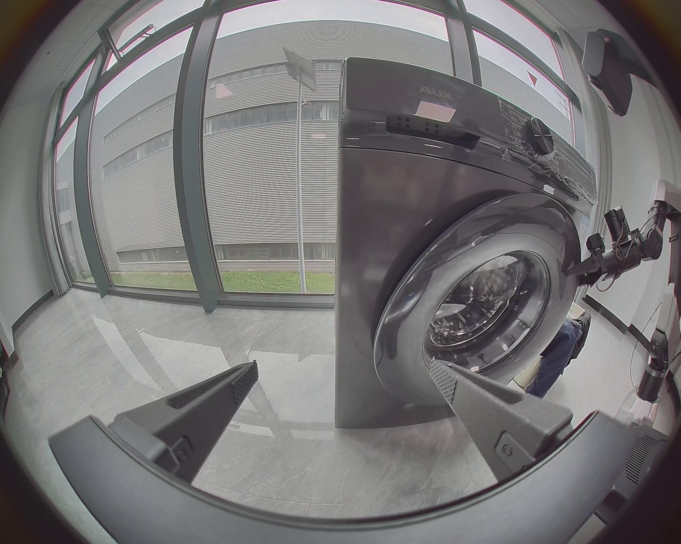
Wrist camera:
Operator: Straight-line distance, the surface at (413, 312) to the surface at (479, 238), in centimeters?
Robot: 13 centimeters.
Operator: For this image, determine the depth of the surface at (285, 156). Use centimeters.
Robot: 81 centimeters.
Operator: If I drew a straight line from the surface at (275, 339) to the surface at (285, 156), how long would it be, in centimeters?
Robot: 91 centimeters.
